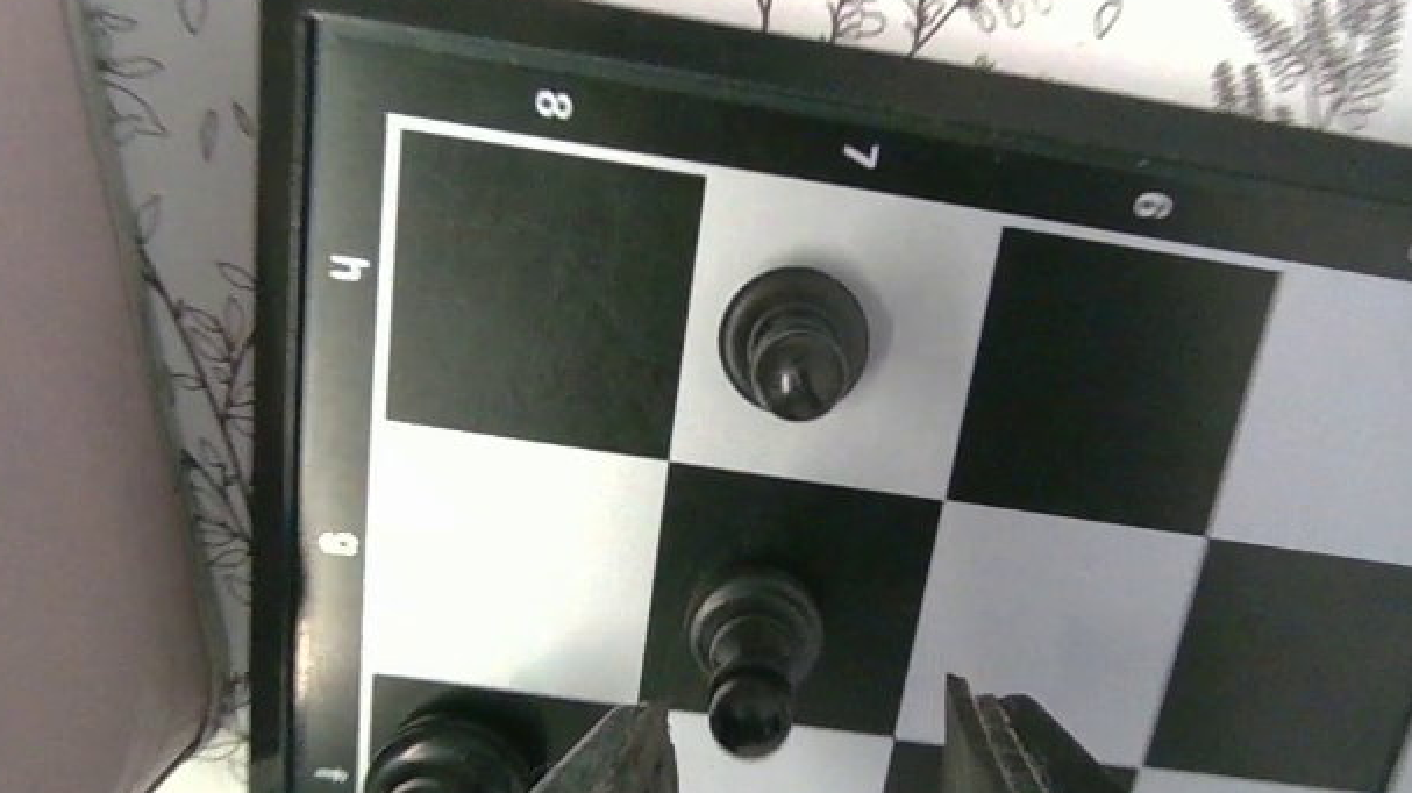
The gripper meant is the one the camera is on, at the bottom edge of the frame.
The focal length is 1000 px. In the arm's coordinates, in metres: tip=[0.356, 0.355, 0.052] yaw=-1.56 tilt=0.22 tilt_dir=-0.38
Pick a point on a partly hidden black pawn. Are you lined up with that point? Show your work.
Partly hidden black pawn: at (754, 619)
Where the gripper would land: (820, 666)
Error right in the picture ≈ -0.007 m
Error up in the picture ≈ 0.006 m
Picture right, in the arm's axes = (cos(yaw), sin(yaw)) = (cos(-1.56), sin(-1.56)) = (0.011, -1.000)
Picture up, in the arm's axes = (-sin(yaw), cos(yaw)) = (1.000, 0.011)
Move = error right × picture right + error up × picture up = -0.007 × (0.011, -1.000) + 0.006 × (1.000, 0.011) = (0.006, 0.007) m
Target = tip + move = (0.356, 0.355) + (0.006, 0.007) = (0.362, 0.362) m
Length of the move = √(0.006² + 0.007²) = 0.009 m
Lined up (within 0.02 m)? 0.009 < 0.02, so yes
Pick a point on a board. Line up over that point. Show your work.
Board: at (1296, 463)
Where the gripper would land: (820, 666)
Error right in the picture ≈ 0.055 m
Error up in the picture ≈ 0.019 m
Picture right, in the arm's axes = (cos(yaw), sin(yaw)) = (cos(-1.56), sin(-1.56)) = (0.011, -1.000)
Picture up, in the arm's axes = (-sin(yaw), cos(yaw)) = (1.000, 0.011)
Move = error right × picture right + error up × picture up = 0.055 × (0.011, -1.000) + 0.019 × (1.000, 0.011) = (0.020, -0.055) m
Target = tip + move = (0.356, 0.355) + (0.020, -0.055) = (0.376, 0.300) m
Length of the move = √(0.020² + (-0.055)²) = 0.059 m
Already lined up (within 0.02 m)? 0.059 ≥ 0.02, so no
